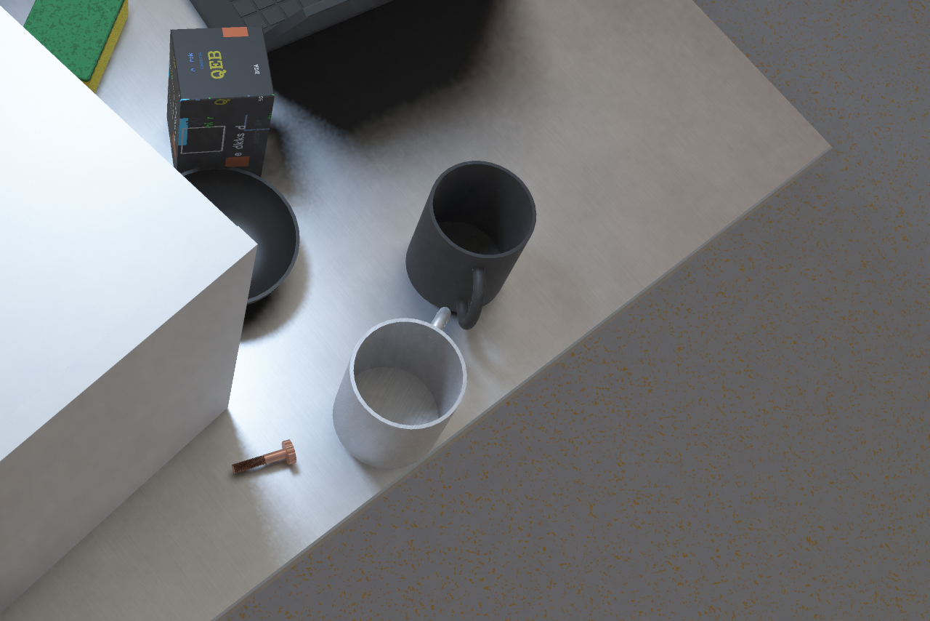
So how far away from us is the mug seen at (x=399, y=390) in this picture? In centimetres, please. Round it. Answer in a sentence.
From the lens, the mug seen at (x=399, y=390) is about 112 centimetres away.
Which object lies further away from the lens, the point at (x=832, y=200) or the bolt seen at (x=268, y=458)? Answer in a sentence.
Between the bolt seen at (x=268, y=458) and the point at (x=832, y=200), the one that lies farther from the camera is the point at (x=832, y=200).
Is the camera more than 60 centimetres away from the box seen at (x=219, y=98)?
Yep
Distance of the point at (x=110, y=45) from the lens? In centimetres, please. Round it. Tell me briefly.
The point at (x=110, y=45) is at a depth of 118 centimetres.
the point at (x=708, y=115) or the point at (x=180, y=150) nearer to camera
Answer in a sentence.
Between the point at (x=708, y=115) and the point at (x=180, y=150), the one more in the foreground is the point at (x=180, y=150).
